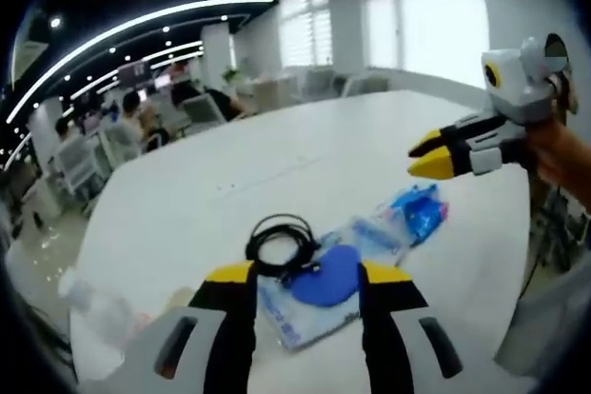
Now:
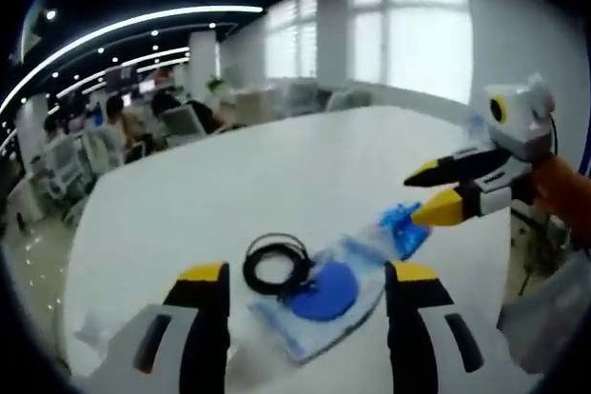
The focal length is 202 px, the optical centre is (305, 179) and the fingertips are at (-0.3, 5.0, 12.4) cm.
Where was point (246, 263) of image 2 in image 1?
[250, 244]
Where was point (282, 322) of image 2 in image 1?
[280, 305]
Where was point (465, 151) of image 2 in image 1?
[468, 119]
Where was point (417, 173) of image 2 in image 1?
[421, 144]
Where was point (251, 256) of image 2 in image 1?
[256, 237]
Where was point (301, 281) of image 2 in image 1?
[303, 263]
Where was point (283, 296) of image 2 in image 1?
[283, 278]
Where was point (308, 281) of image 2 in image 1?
[312, 263]
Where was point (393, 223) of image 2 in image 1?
[406, 205]
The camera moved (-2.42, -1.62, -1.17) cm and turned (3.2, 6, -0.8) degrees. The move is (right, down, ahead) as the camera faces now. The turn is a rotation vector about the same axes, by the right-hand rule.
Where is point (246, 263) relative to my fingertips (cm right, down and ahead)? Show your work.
In image 1: (250, 244)
Lens distortion: too large to triangulate
Estimated depth ≈ 28.8 cm
Right of the camera ≈ -9.3 cm
Down from the camera ≈ 13.2 cm
Offset = (right, down, depth) - fingertips = (-9.3, 13.2, 28.8) - (-0.3, 5.0, 12.4) = (-9.0, 8.2, 16.4) cm
Between the fingers? no
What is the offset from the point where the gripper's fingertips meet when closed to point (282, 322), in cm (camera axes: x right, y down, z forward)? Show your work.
In image 1: (280, 305)
Lens distortion: large, but it has little effect on this depth
Corrected for the turn = (280, 305) rotated by (-3.2, -6, 0.8) degrees = (255, 323)
Disparity in x = 255 - 282 = -27 px
Pixels from centre = 255 - 305 = -50 px
Depth = (focal length × move right - pixels from centre × move ahead) / disparity = (202 × (-2.42) - (-50) × (-1.17)) / (-27) = (-488.84 - 58.5) / (-27) = -547.34 / (-27) = 20.3 cm
Right of the camera ≈ -2.9 cm
Down from the camera ≈ 17.7 cm
Offset = (right, down, depth) - fingertips = (-2.9, 17.7, 20.3) - (-0.3, 5.0, 12.4) = (-2.6, 12.7, 7.9) cm
Between the fingers? no
